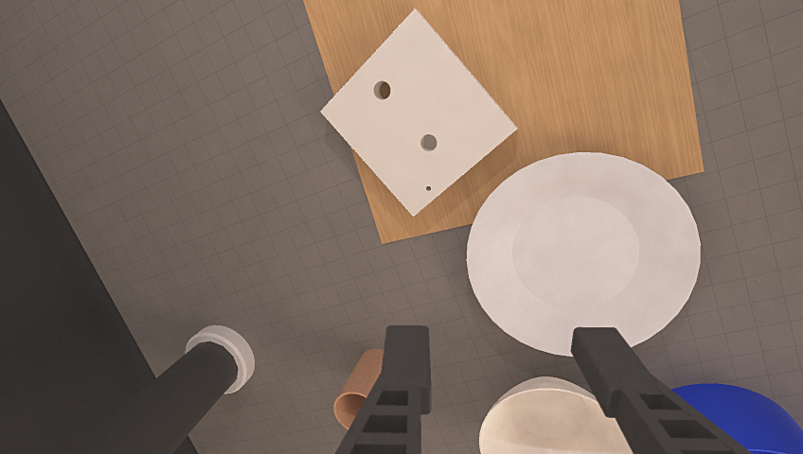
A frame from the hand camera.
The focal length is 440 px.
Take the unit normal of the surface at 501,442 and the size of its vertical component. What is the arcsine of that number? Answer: 28°.
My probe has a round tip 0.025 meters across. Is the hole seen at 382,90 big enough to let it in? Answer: No.
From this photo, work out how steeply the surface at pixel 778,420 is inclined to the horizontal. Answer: 90°.
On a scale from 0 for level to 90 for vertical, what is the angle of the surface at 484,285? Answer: 27°.
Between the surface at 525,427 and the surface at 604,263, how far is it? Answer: 0.212 meters.
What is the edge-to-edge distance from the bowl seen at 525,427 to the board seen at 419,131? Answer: 0.195 meters.
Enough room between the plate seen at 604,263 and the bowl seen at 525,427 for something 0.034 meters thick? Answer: No.
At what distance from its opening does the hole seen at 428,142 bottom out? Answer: 0.015 meters.
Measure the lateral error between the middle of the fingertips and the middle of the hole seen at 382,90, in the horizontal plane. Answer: 0.136 meters.
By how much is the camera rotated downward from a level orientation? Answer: 68°.
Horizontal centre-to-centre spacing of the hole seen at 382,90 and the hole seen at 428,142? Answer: 0.065 meters.
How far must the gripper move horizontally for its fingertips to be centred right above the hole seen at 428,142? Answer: 0.077 meters.
